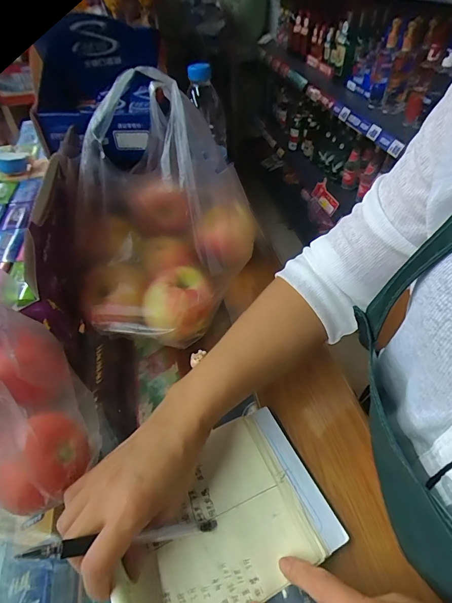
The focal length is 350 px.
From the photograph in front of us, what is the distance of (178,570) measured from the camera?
0.266 metres

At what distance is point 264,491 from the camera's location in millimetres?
302

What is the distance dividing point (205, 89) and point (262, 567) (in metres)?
0.579

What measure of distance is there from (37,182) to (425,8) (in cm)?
143.8

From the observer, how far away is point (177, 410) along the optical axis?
0.288 metres

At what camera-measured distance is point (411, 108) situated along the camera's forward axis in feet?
3.948

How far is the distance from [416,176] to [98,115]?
0.259 m

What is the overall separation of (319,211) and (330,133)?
1.275 ft

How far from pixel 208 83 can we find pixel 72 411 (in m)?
0.456

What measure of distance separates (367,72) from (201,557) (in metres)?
1.839

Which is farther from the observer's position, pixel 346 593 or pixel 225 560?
pixel 225 560

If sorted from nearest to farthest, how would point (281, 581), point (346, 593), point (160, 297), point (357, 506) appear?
point (346, 593), point (281, 581), point (357, 506), point (160, 297)

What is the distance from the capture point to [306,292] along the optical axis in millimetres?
322

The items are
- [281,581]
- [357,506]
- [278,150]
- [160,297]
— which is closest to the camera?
[281,581]

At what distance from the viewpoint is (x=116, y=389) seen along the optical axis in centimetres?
54.7

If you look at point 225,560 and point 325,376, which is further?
point 325,376

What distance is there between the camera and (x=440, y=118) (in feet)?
0.772

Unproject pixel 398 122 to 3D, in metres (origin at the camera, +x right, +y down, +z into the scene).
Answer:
(0.647, -0.674, 1.303)

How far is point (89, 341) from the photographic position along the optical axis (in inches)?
23.36

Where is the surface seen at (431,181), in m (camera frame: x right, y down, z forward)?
(0.138, -0.081, 0.233)

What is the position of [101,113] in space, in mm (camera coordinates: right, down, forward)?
(-107, -161, 297)

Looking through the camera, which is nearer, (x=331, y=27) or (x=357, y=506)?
(x=357, y=506)

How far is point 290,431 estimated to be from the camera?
346 millimetres
